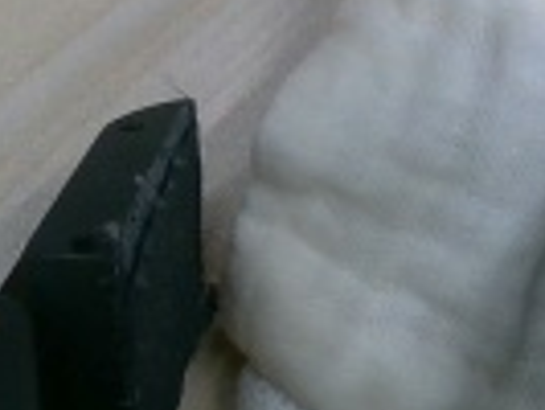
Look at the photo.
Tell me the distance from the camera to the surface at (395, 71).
0.094 meters.
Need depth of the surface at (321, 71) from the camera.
0.094 meters.
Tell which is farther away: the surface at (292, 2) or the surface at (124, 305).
The surface at (292, 2).
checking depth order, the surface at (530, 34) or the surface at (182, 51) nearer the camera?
The surface at (530, 34).
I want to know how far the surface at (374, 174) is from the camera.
0.090 meters.
